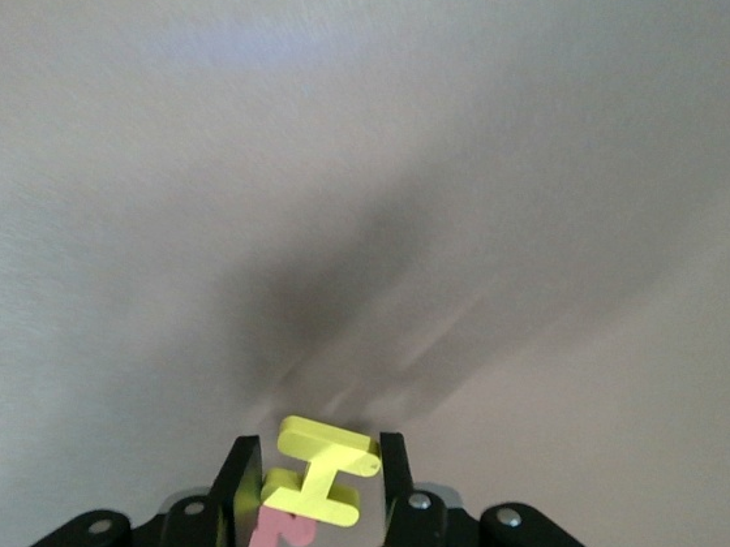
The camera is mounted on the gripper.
- How far into the scene is pixel 394,518, counting from the camera?
A) 110 millimetres B) 47 millimetres C) 30 millimetres D) 72 millimetres
- A
- For this image, is pixel 41,171 less than 57 millimetres away from the camera?
A) No B) Yes
- A
- Is the red letter @ 279,528 in excess of 110 millimetres from the lens?
A) Yes B) No
- A
- Give me the range from the camera to pixel 579,107.
A) 63 millimetres B) 40 millimetres C) 99 millimetres D) 156 millimetres
- D
